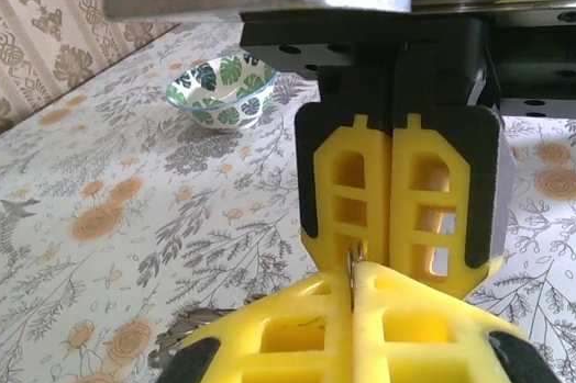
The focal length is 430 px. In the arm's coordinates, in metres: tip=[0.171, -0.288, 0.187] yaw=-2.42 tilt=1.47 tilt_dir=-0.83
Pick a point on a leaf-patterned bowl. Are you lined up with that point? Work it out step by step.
Leaf-patterned bowl: pixel (221, 93)
Where the gripper would land if lowered vertically: (353, 286)
Offset right in the image ≈ -0.174 m
Offset up in the image ≈ 0.396 m
Image right, in the arm's axes = (cos(yaw), sin(yaw)) = (cos(-2.42), sin(-2.42)) = (-0.751, -0.661)
Image up, in the arm's axes = (-sin(yaw), cos(yaw)) = (0.661, -0.751)
Move = offset right × image right + offset up × image up = -0.174 × (-0.751, -0.661) + 0.396 × (0.661, -0.751) = (0.392, -0.182) m
Goal = tip + move = (0.171, -0.288) + (0.392, -0.182) = (0.563, -0.470) m
Length of the move = √(0.392² + (-0.182)²) = 0.432 m
Lined up (within 0.02 m)? 0.432 ≥ 0.02, so no
